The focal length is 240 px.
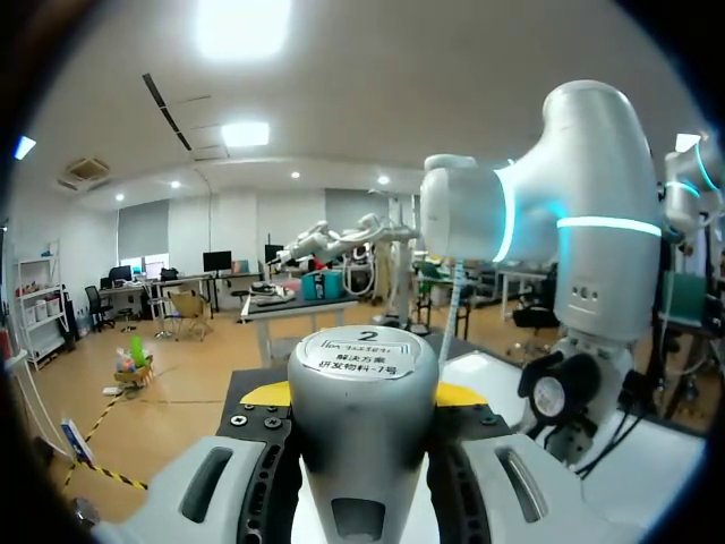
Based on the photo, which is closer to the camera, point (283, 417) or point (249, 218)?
point (283, 417)

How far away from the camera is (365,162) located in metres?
3.779

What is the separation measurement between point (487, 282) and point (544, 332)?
7.065 ft

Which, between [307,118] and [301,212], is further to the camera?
[301,212]

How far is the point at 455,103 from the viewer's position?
76.50 inches

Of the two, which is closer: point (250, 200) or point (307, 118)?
point (307, 118)

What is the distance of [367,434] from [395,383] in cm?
1.9

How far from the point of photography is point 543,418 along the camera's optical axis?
4.47 inches

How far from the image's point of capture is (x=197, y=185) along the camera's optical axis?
11.258 ft

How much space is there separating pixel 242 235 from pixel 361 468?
198.64 inches

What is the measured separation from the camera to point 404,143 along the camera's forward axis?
3.097 meters

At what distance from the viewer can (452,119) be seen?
7.548 ft

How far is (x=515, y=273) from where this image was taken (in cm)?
296.2

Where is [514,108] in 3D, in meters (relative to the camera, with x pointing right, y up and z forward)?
(1.613, 1.905, 1.757)

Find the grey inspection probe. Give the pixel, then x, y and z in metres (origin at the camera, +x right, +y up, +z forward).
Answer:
(363, 436), at (-0.002, -0.048, 0.063)

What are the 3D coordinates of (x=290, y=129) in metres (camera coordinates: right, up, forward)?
(-0.984, 1.905, 2.478)

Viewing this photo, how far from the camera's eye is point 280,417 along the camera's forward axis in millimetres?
70

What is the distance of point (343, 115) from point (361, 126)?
359 millimetres
